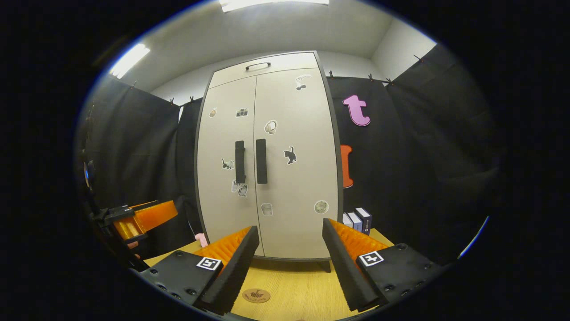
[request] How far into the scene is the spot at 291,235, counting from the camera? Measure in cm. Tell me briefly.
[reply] It's 41.3 centimetres away.
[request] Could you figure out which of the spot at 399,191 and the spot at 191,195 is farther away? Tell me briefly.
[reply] That's the spot at 191,195.
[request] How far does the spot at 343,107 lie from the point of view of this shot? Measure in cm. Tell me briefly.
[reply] I'd say 90.7 centimetres.
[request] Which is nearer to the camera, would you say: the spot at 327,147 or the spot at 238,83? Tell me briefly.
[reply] It's the spot at 327,147.
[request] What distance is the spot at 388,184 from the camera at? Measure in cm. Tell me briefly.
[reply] Approximately 80.0 centimetres.
